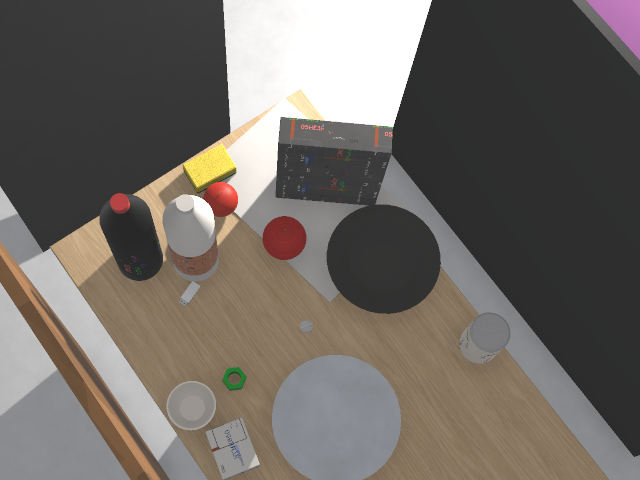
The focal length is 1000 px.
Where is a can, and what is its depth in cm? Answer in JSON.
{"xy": [484, 338], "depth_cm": 180.5}
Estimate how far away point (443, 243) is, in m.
2.806
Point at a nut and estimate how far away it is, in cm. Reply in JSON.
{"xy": [229, 373], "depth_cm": 184.7}
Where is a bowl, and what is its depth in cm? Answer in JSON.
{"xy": [191, 405], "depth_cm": 184.0}
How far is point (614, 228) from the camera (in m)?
2.046
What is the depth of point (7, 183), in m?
2.277
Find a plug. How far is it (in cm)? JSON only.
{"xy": [189, 293], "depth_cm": 190.4}
